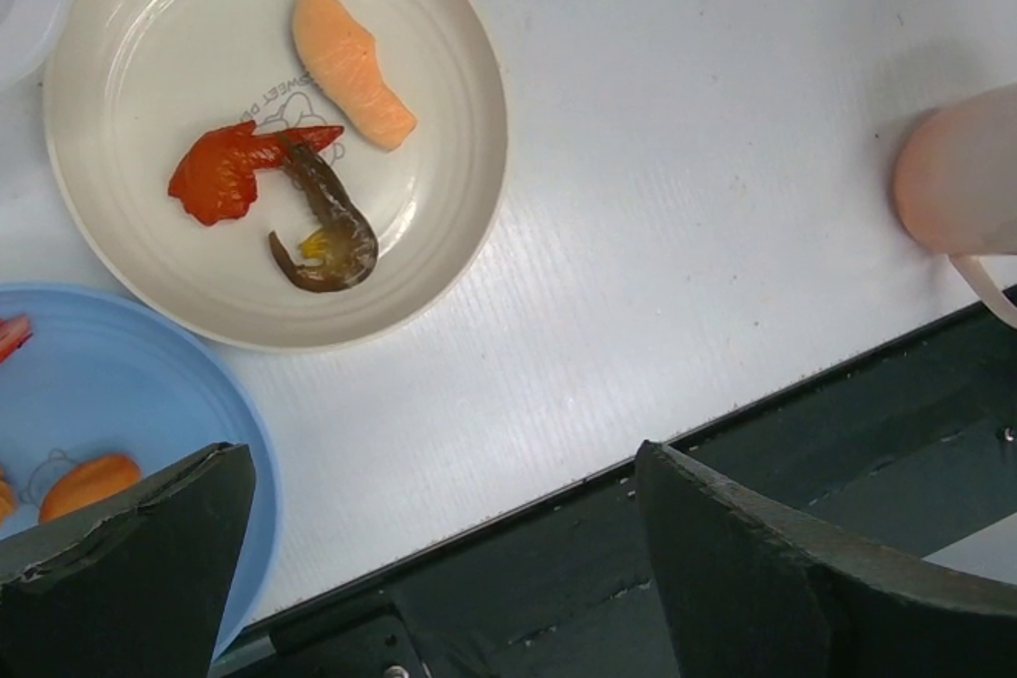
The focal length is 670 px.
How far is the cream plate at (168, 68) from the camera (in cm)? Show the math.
True size: about 19.3 cm
Opposite edges: (57, 175), (503, 175)
Size in pixels = 503 - 57 = 446 px
Distance = focal length * true size / size in pixels = 670 * 19.3 / 446 = 29.0 cm
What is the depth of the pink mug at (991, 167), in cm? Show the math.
True size: about 11.0 cm
Opposite edges: (991, 91), (991, 309)
Size in pixels = 309 - 91 = 218 px
Distance = focal length * true size / size in pixels = 670 * 11.0 / 218 = 33.8 cm
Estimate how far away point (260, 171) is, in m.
0.310
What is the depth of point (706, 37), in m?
0.344
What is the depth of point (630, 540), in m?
0.372
